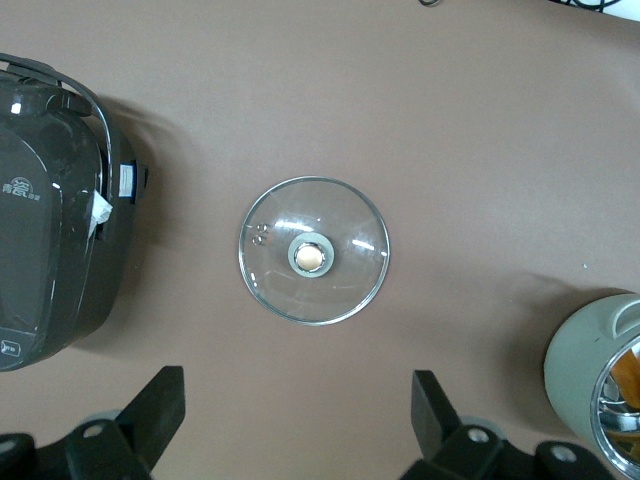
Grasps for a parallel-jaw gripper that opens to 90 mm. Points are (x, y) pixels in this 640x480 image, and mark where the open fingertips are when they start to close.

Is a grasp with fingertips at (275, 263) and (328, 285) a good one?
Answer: No

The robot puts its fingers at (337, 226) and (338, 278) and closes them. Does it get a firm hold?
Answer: No

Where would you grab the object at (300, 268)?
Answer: [[284, 242], [337, 266]]

